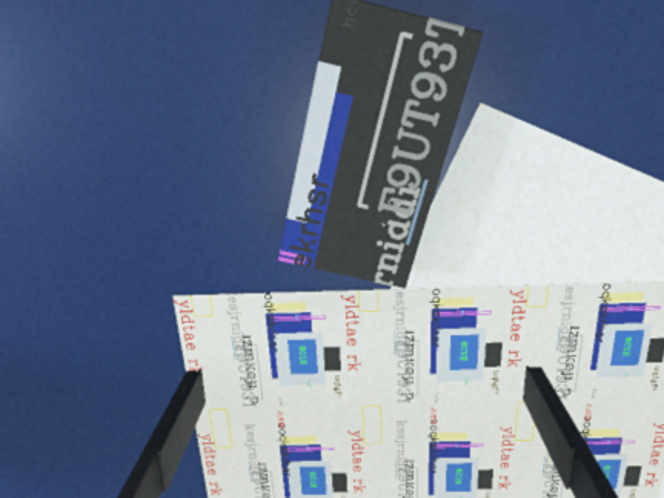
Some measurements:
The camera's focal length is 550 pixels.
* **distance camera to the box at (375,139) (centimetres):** 25.4
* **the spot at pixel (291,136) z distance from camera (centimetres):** 28.0
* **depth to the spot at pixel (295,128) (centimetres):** 27.9
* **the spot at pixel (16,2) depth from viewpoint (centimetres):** 26.3
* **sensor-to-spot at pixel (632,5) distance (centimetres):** 25.0
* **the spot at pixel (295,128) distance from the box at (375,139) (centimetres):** 4.7
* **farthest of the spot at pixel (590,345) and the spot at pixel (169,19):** spot at pixel (590,345)
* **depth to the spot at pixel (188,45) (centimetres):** 26.6
